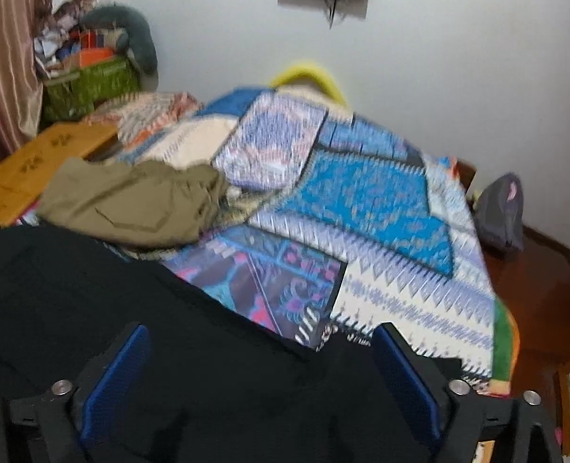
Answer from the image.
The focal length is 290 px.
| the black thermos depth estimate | no black thermos visible |
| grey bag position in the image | 502,210 |
